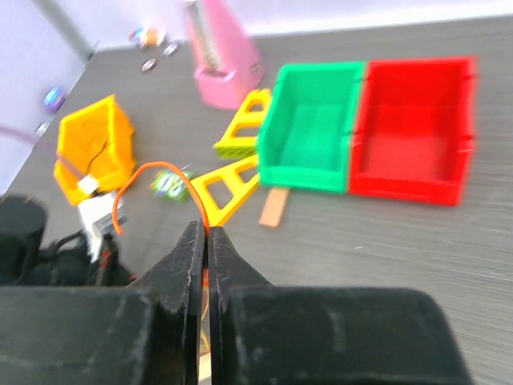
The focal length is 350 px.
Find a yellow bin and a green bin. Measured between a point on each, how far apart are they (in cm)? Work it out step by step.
Yellow bin: at (96, 128), depth ≈ 67.7 cm
Green bin: at (309, 124), depth ≈ 54.3 cm
Offset in the image plane ≈ 37.9 cm
Depth offset = 67.7 − 54.3 = 13.4 cm
Straight-line distance = √(offset in the image plane² + depth offset²) = √(37.9² + 13.4²) = 40.2 cm
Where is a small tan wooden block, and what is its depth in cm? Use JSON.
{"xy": [277, 196], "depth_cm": 49.1}
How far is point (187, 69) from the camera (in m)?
0.734
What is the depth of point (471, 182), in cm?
41.7
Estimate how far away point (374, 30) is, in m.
0.595
